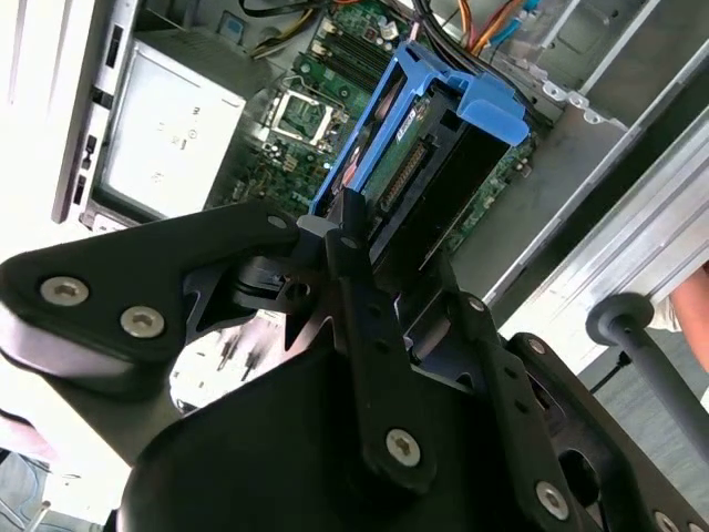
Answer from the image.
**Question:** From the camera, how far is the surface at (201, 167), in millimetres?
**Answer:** 325 mm

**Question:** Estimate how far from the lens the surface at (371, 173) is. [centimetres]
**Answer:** 15.3 cm

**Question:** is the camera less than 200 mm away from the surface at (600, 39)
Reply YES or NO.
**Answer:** NO

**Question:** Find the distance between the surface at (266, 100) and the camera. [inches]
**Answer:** 15.2 in

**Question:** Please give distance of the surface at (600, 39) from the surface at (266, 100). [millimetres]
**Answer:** 313 mm

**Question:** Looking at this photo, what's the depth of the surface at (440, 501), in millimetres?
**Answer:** 66 mm

